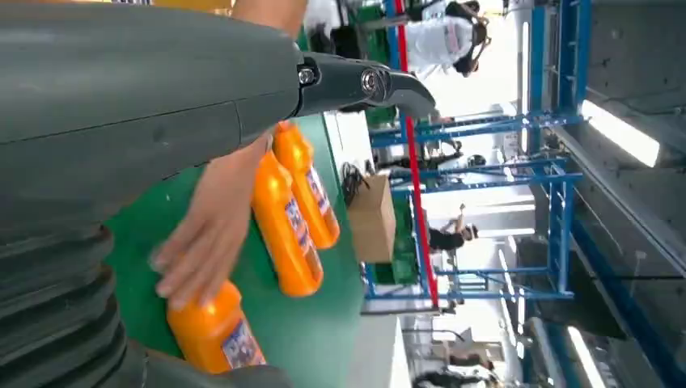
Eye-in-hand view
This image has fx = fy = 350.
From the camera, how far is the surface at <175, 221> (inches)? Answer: 15.3 inches.
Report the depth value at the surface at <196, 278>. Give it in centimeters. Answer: 34.2 centimeters.
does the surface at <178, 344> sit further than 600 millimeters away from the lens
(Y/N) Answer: N.
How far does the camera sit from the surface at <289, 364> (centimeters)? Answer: 60.7 centimeters.
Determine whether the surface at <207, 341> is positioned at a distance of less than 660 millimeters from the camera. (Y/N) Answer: Y.
